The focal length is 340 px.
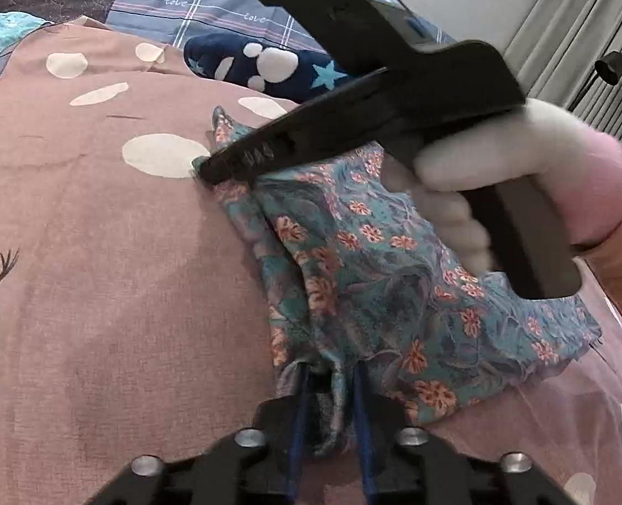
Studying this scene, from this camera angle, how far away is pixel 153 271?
14.1 centimetres

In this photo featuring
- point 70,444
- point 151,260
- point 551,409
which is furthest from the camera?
point 551,409

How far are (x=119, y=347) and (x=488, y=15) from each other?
1.958 m

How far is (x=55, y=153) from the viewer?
7.11 inches

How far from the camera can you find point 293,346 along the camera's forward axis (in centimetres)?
12.9

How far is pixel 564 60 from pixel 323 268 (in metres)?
1.845

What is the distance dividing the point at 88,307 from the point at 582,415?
32.0 cm

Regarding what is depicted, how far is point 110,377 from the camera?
3.88 inches

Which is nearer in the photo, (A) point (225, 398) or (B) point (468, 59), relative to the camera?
(B) point (468, 59)

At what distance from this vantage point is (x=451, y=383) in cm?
14.1

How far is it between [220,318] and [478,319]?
0.149m

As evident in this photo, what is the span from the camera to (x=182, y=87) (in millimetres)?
350

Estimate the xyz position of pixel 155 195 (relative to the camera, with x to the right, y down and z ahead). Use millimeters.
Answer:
(-90, -34, 180)

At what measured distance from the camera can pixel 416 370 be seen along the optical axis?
0.142 metres

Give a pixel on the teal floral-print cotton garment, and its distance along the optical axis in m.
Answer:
(391,281), 0.171 m

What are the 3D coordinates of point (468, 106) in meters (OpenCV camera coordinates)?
(0.044, -0.043, 0.085)

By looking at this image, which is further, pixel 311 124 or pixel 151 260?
pixel 151 260

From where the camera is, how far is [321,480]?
98mm
